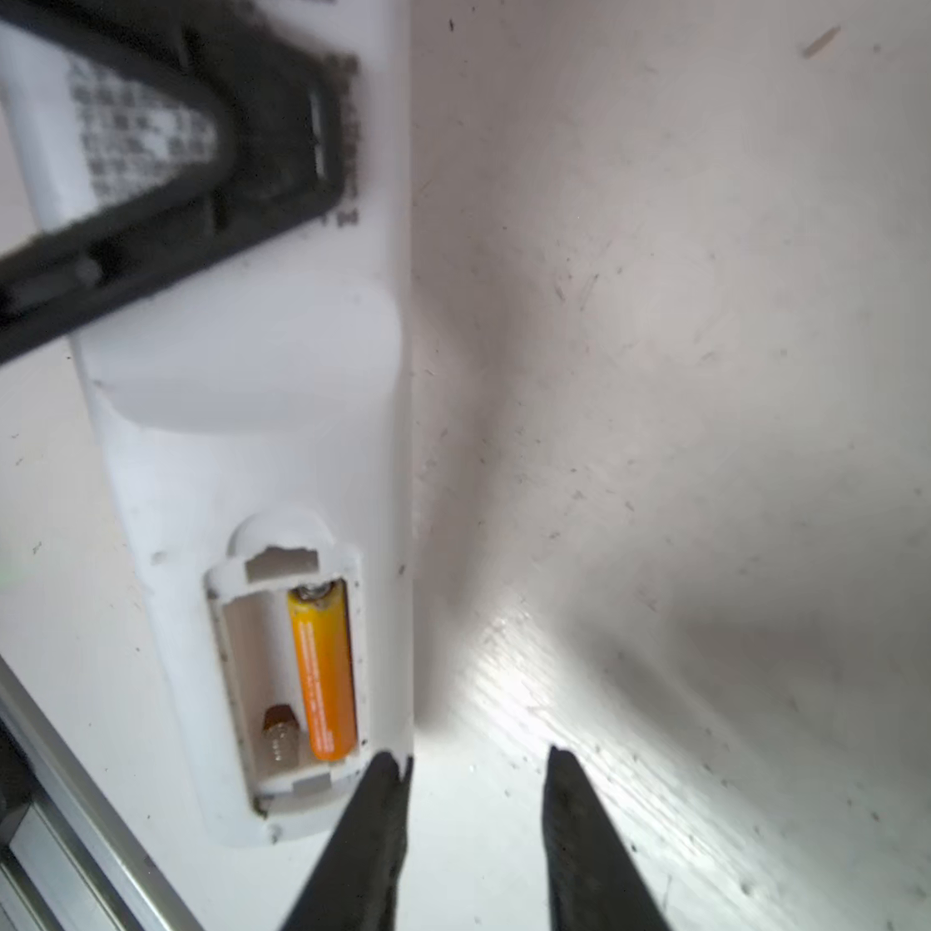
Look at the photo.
In the photo, the seated battery at (x=323, y=671) is found to the left of the gripper.
Relative to where the jaws point in the wrist view, the seated battery at (x=323, y=671) is 0.002 m up.
The depth of the seated battery at (x=323, y=671) is 0.111 m.
